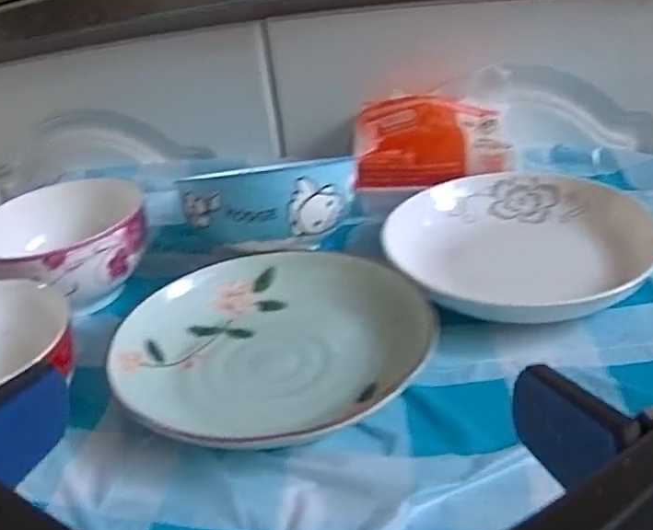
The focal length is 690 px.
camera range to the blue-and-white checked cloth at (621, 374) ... 32.9 centimeters
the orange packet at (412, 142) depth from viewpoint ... 50.5 centimeters
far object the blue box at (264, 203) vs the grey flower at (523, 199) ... the grey flower
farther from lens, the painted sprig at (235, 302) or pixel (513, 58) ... pixel (513, 58)
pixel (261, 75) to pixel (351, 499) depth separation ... 30.0 centimeters
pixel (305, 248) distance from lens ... 42.9 centimeters
